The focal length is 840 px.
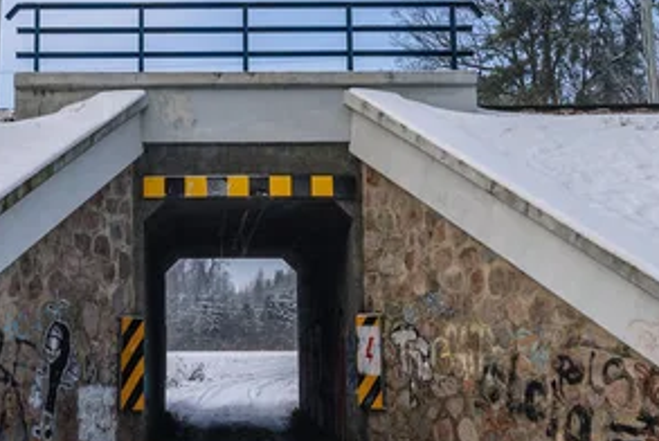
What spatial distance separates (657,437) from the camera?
8.07 m

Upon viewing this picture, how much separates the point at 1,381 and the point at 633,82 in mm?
32841

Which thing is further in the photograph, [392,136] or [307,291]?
[307,291]

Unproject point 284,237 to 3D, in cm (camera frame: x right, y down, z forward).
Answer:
(-96, 36, 1768)

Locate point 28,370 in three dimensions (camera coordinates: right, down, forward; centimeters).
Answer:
(-331, 164, 881)

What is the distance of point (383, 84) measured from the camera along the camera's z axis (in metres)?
13.8

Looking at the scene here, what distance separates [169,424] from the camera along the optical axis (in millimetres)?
18161

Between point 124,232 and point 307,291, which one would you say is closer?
point 124,232

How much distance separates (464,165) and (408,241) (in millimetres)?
1537

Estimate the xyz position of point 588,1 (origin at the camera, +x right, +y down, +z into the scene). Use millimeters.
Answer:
(10206, -8780, 36704)

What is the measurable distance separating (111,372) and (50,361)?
1335mm

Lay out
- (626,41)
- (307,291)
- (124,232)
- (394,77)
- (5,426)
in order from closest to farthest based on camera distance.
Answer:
(5,426)
(124,232)
(394,77)
(307,291)
(626,41)

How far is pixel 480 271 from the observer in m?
10.4

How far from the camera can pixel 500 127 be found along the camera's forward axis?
1300 cm

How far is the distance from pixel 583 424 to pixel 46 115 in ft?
29.8

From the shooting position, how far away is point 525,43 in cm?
3479

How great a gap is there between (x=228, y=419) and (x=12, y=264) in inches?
509

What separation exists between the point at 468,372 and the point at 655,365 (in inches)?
102

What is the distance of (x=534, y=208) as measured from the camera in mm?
9512

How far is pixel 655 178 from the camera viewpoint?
435 inches

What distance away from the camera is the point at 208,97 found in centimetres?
1292

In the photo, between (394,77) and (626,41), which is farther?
(626,41)

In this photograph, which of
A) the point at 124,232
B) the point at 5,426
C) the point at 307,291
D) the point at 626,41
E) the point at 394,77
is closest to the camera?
the point at 5,426
